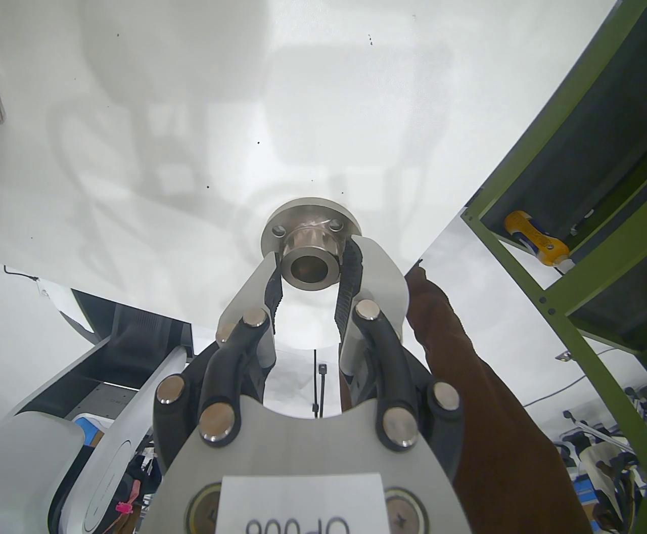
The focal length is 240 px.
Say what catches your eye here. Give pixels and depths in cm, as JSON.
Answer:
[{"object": "metal flange", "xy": [310, 237], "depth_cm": 11.9}]

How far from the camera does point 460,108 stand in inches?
3.61

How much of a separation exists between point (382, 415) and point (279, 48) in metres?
0.12

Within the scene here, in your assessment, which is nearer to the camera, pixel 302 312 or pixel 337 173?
pixel 337 173

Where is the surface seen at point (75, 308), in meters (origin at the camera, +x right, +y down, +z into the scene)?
(-0.664, 0.130, 0.658)

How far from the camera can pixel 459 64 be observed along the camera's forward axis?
0.271ft

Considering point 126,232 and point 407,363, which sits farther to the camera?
point 126,232

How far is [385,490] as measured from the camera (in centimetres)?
4.8

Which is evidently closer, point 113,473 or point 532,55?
point 532,55

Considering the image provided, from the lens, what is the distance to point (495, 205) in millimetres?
597

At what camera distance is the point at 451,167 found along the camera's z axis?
10.7cm

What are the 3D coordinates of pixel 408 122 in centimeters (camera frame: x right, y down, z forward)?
(4.0, -5.8, 9.7)

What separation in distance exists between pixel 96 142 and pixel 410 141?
0.484 feet

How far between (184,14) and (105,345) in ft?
2.90

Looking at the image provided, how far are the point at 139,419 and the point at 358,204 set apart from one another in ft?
2.26

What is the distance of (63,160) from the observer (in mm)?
119

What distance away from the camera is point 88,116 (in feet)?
0.34

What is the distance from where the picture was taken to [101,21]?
8.1 cm
